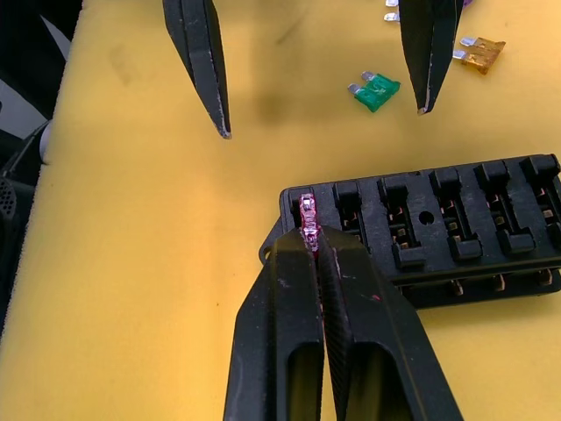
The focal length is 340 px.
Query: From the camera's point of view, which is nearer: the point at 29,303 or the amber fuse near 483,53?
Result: point at 29,303
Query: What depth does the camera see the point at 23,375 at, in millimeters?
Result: 126
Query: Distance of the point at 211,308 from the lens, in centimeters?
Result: 12.9
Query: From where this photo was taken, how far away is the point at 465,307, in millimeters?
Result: 124
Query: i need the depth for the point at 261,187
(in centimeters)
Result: 14.6
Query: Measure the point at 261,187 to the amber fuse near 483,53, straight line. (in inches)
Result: 4.9
